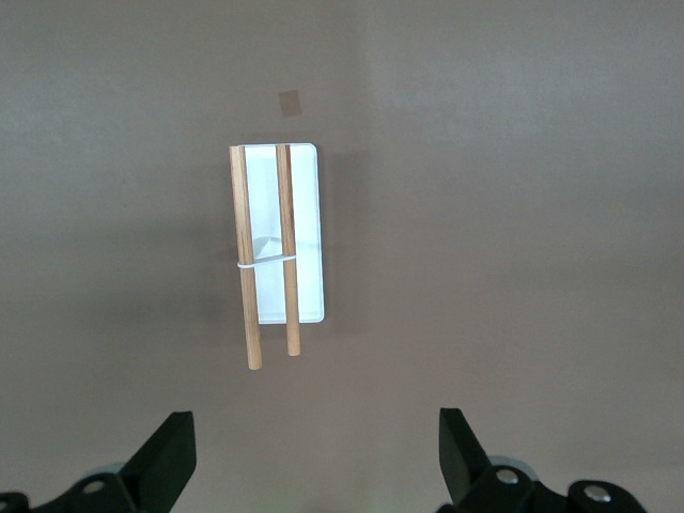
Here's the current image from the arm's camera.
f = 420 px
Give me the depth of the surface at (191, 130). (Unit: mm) Its depth is about 519 mm.
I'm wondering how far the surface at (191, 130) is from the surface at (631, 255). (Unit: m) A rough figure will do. It's about 0.62 m.
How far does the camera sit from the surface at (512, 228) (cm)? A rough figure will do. Roughly 56 cm.
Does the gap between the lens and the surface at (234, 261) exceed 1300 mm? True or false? False
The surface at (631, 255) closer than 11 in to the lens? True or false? False
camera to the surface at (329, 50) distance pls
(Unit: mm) 500 mm or so.
